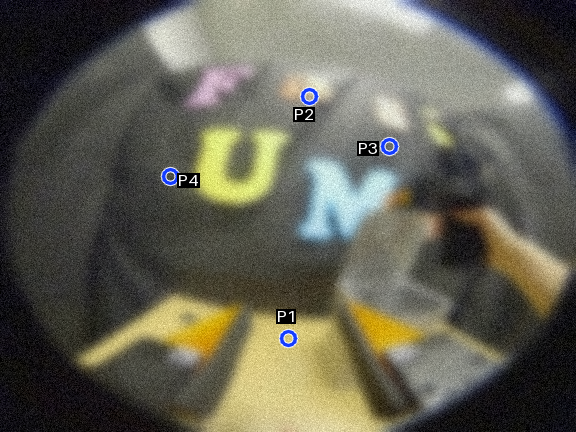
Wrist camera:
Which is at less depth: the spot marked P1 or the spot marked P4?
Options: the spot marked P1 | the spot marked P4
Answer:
the spot marked P1
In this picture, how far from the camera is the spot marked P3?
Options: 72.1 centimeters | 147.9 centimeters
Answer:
72.1 centimeters
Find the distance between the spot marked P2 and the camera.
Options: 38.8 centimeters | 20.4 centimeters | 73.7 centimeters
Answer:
73.7 centimeters
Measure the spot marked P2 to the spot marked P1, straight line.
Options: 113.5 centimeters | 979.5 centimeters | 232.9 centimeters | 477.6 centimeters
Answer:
113.5 centimeters
